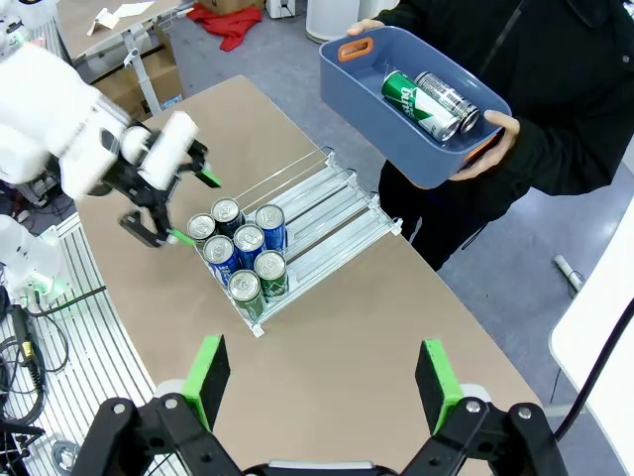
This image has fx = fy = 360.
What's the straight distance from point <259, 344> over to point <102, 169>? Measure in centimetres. 45.1
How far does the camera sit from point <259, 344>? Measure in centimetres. 65.2
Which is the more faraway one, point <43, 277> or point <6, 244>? point <43, 277>
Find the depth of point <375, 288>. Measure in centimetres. 70.7
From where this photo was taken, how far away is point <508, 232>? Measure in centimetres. 184.2
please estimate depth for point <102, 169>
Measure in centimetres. 29.5
